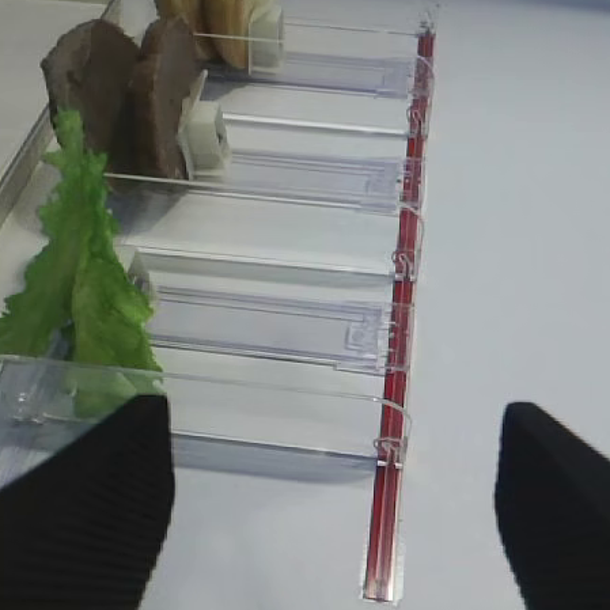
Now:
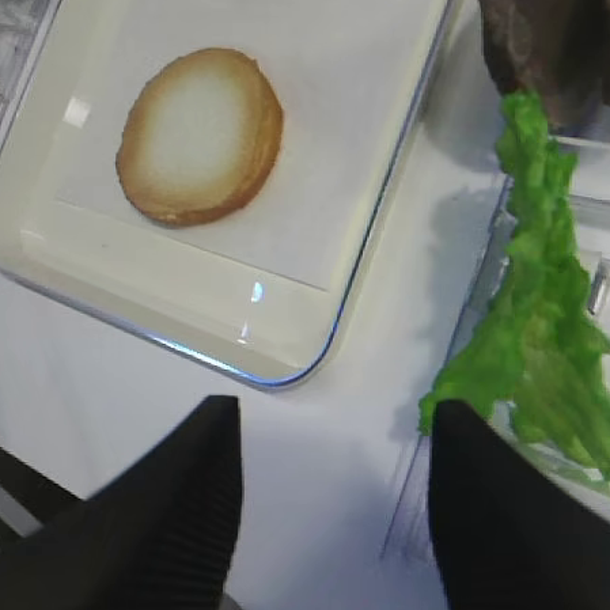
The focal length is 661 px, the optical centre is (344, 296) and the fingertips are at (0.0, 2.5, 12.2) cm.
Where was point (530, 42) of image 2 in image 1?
[82, 113]
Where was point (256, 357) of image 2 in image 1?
out of view
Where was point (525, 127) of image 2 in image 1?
[70, 136]
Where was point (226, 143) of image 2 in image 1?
out of view
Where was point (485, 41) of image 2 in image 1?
[51, 109]
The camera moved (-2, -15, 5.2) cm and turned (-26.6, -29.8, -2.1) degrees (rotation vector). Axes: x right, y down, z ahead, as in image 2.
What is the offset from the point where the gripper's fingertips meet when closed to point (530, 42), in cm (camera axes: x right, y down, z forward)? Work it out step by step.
Same point in image 1: (82, 113)
Lens distortion: small
Without the rotation = (82, 113) rotated by (26.6, 29.8, 2.1) degrees = (439, -280)
Disparity in y = -280 - 42 = -322 px
Pixels from centre = -280 - 296 = -576 px
Depth = (focal length * move down - pixels from centre * move ahead) / disparity = (661 * (-15) - (-576) * 5.2) / (-322) = (-9915 - (-2995.2)) / (-322) = -6919.8 / (-322) = 21.5 cm
Right of the camera = (x - centre x) * depth / focal length = (530 - 344) * 21.5 / 661 = 6.0 cm
Down from the camera = (y - centre y) * depth / focal length = (42 - 296) * 21.5 / 661 = -8.3 cm
From the fingertips = (right, down, depth) - fingertips = (6.0, -8.3, 21.5) - (0.0, 2.5, 12.2) = (6.0, -10.8, 9.3) cm
Would the fingertips close on that exact spot? no
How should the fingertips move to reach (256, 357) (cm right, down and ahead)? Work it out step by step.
Same point in image 1: out of view, so can't triangulate
Estimated depth: about 31.3 cm
Right of the camera = (x - centre x) * depth / focal length = (256 - 344) * 31.3 / 661 = -4.2 cm
Down from the camera = (y - centre y) * depth / focal length = (357 - 296) * 31.3 / 661 = 2.9 cm
From the fingertips = (right, down, depth) - fingertips = (-4.2, 2.9, 31.3) - (0.0, 2.5, 12.2) = (-4.2, 0.4, 19.1) cm
Would the fingertips close on that exact spot? no
